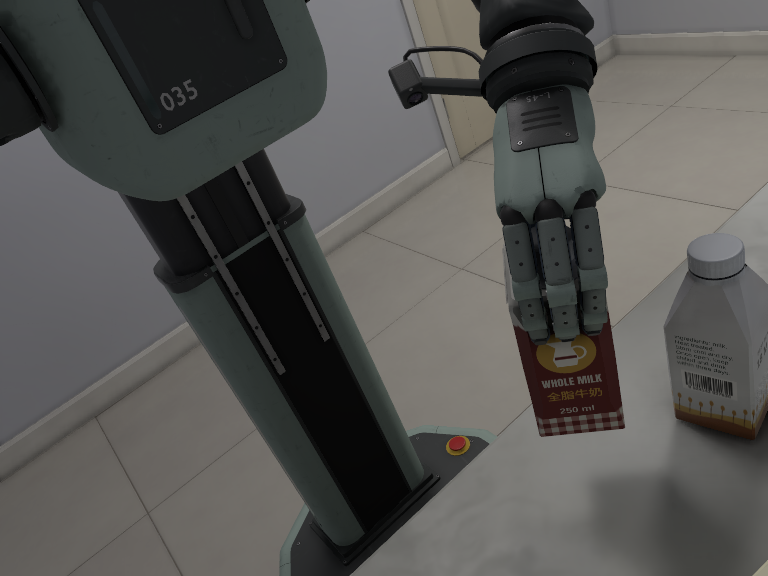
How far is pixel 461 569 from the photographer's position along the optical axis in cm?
42.8

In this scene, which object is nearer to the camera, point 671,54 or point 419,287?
point 419,287

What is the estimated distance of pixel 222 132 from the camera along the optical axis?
59.0 centimetres

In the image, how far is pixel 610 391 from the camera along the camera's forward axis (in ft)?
1.251

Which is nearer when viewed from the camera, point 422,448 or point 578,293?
point 578,293

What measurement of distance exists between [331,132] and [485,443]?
1562 mm

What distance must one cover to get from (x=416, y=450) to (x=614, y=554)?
34.75 inches

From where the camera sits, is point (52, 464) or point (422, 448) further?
point (52, 464)

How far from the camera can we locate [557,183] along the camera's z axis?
0.321 meters

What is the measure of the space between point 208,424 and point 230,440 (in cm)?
13.3

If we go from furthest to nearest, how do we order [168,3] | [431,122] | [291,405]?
[431,122], [291,405], [168,3]

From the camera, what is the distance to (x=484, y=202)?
2.492 metres

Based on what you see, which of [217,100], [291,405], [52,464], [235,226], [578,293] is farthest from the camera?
[52,464]

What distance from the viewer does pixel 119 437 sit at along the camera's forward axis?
2.063 metres

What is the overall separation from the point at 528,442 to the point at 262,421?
549mm

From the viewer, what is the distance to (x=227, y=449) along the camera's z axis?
184.1 centimetres

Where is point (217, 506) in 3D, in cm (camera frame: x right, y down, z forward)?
(-43.2, 56.8, 167.4)

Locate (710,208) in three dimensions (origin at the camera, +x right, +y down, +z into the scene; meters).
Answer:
(1.006, -0.245, 1.985)

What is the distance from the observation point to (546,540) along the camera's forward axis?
42.4cm

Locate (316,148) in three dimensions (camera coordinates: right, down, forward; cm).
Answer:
(-25.5, -52.6, 243.1)

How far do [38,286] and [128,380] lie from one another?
0.445 metres

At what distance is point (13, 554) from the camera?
70.41 inches

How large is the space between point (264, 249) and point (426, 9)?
2013mm
